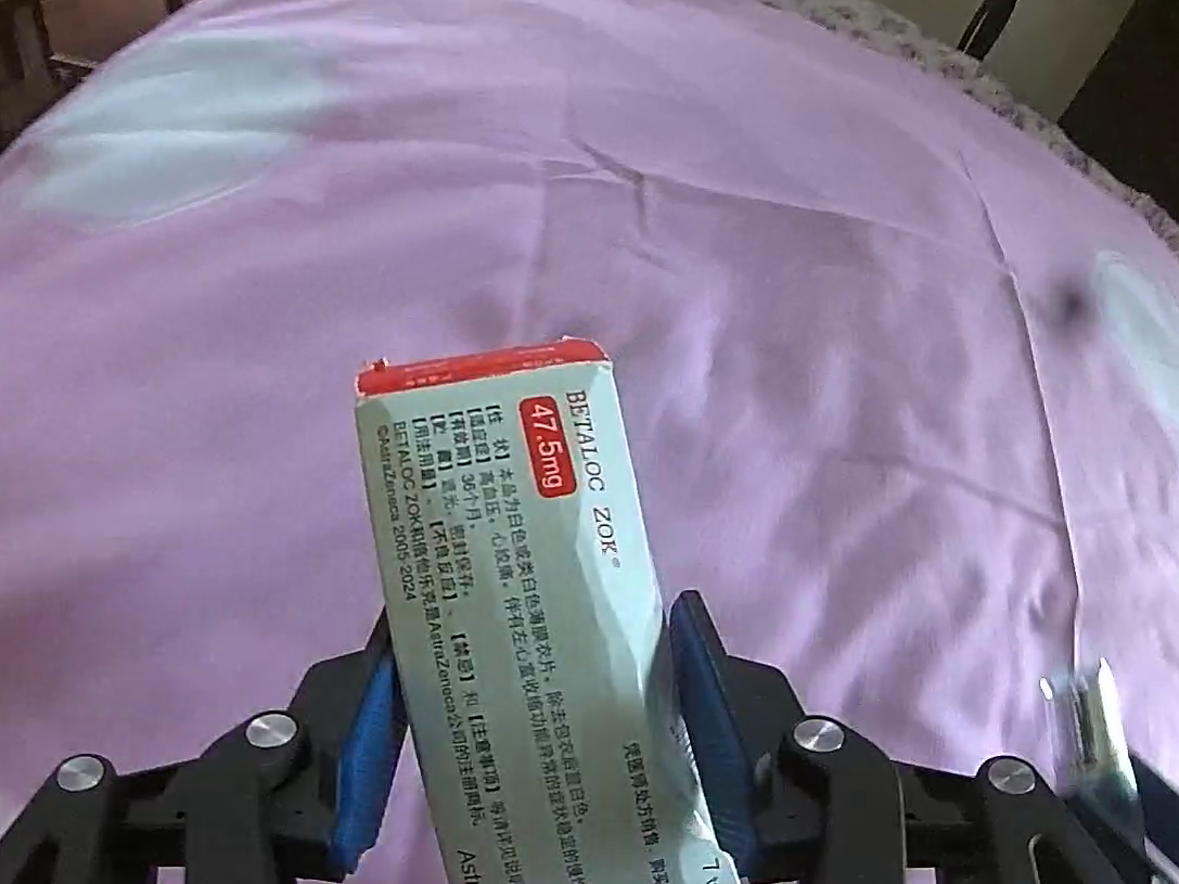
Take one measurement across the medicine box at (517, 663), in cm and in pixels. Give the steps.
Actual size ~ 4.1 cm
Edge pixels: (402, 693), (665, 627)
Size in pixels = sqrt((665 - 402)**2 + (693 - 627)**2) = 271 px
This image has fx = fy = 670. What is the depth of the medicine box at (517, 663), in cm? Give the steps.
Depth = focal length * actual size / size in pixels = 670 * 4.1 / 271 = 10.1 cm
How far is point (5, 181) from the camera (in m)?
0.226
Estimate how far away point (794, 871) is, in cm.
6.2
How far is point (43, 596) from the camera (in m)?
0.149
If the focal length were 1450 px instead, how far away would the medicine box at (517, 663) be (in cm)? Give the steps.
Depth = focal length * actual size / size in pixels = 1450 * 4.1 / 271 = 21.9 cm
